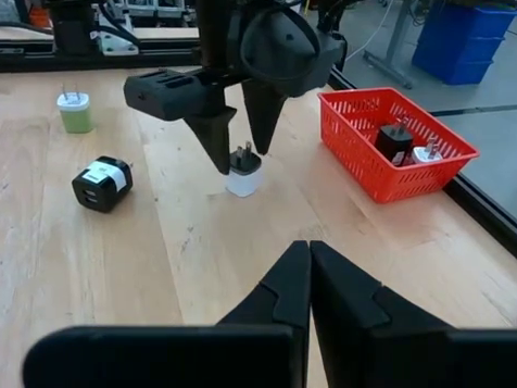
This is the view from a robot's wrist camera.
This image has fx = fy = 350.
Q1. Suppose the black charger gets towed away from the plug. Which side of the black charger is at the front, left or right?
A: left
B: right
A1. A

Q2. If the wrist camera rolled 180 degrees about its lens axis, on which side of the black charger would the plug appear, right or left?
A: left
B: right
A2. A

